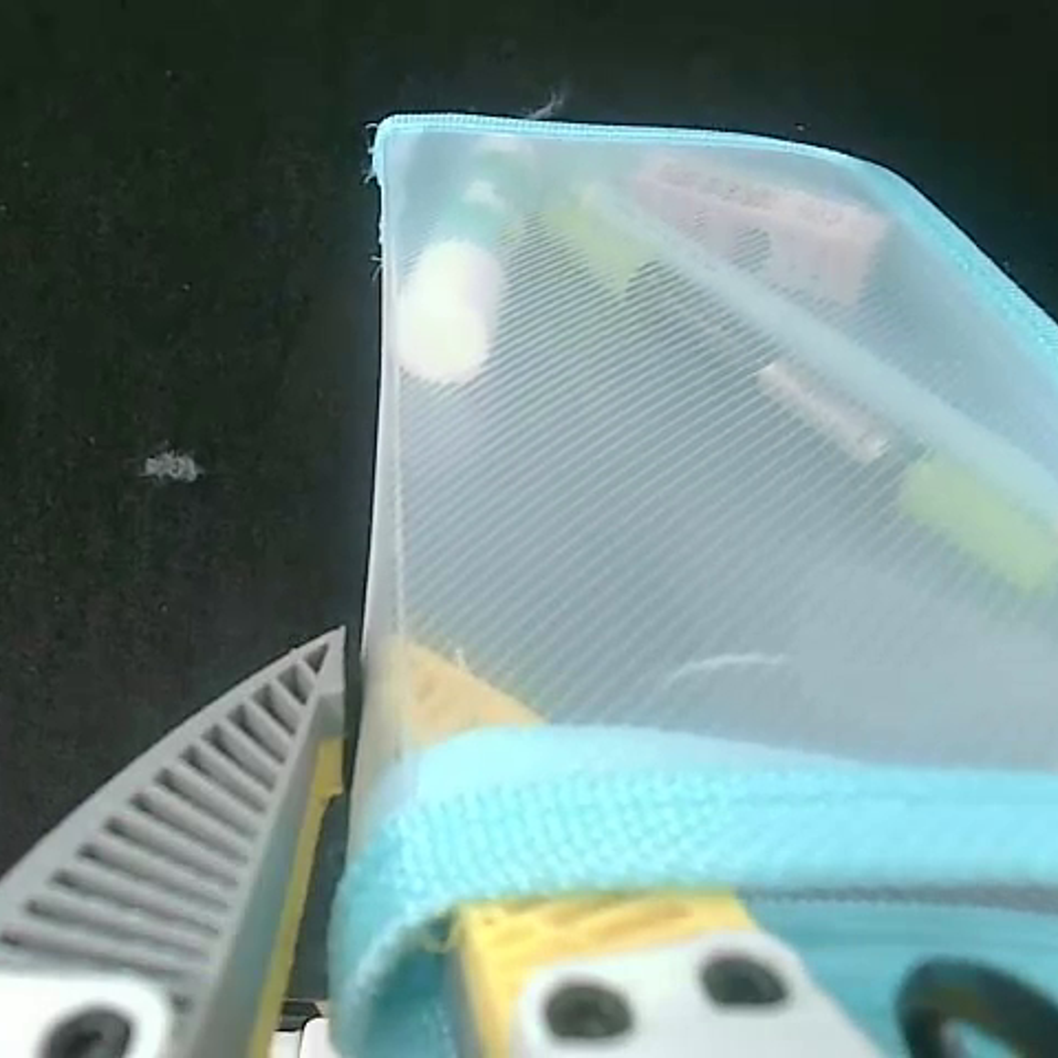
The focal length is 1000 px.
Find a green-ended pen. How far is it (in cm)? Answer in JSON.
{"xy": [984, 530], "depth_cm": 22.1}
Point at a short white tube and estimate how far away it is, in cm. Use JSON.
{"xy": [452, 307], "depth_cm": 24.0}
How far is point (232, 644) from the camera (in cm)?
26.8
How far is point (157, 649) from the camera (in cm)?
26.8
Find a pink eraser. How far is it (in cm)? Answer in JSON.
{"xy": [757, 223], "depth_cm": 24.9}
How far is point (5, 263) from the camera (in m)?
0.259
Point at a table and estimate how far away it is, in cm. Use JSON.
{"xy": [42, 331], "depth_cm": 26.1}
